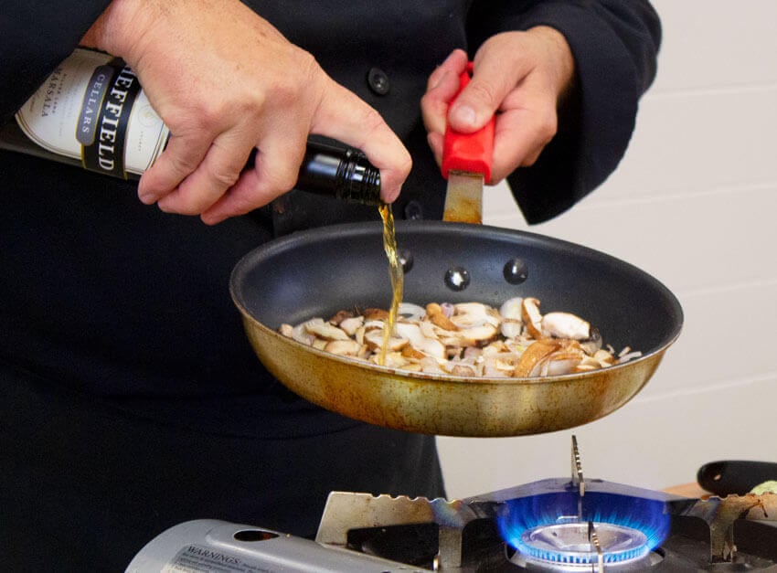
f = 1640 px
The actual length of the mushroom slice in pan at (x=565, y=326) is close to 1 inch.
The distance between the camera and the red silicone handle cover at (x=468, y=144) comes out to 40 inches.
